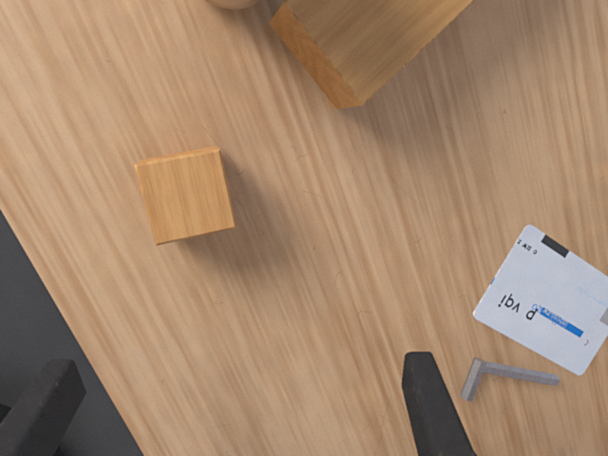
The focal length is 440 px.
distance from the cube at pixel (186, 195) to the card at pixel (548, 301):
192mm
the hex key at pixel (503, 371) range from camera:
225mm
depth at the cube at pixel (186, 195):
147mm
sensor-to-card at pixel (548, 301) distance:
229mm
farther of the surface at (267, 112) and the surface at (576, 352):
the surface at (576, 352)
nearer to lens (the surface at (234, 411) / the surface at (39, 249)):
the surface at (39, 249)
the surface at (346, 439) distance from viewpoint:
217mm
range the surface at (261, 304) to the hex key at pixel (503, 371):
132mm
